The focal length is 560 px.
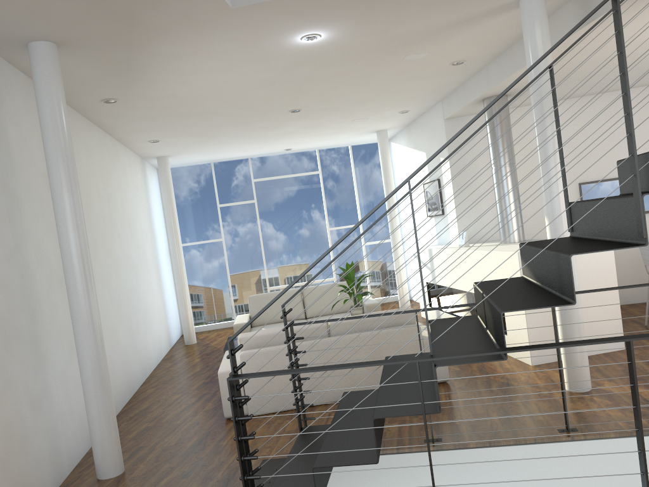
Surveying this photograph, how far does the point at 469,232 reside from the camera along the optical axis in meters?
6.07

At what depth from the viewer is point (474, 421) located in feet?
10.5

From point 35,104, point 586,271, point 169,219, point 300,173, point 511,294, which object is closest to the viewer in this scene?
point 511,294

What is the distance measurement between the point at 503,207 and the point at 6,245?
13.2 feet

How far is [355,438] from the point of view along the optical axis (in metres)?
2.30

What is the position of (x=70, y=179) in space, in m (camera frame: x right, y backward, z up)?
(-1.38, -3.06, 0.43)

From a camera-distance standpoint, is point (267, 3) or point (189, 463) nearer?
point (267, 3)

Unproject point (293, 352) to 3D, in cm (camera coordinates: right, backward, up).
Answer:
(-17, -309, -52)

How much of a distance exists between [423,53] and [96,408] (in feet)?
10.8

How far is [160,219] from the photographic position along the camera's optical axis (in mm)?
7722

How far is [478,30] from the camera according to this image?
3.84 m

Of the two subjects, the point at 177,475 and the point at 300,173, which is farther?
the point at 300,173

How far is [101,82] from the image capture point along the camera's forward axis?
3823mm

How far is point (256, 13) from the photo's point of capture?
3037 millimetres

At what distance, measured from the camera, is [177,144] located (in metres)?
6.44

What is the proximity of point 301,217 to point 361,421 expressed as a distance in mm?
6025

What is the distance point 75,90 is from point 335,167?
486 cm

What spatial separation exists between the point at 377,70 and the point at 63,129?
8.07ft

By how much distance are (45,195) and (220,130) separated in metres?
2.69

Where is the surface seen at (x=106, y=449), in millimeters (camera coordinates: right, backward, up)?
(-1206, -3104, -1058)

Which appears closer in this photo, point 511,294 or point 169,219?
point 511,294

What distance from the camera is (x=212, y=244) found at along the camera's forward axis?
820 cm

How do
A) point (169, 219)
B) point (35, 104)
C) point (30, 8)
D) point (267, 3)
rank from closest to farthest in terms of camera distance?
1. point (30, 8)
2. point (267, 3)
3. point (35, 104)
4. point (169, 219)
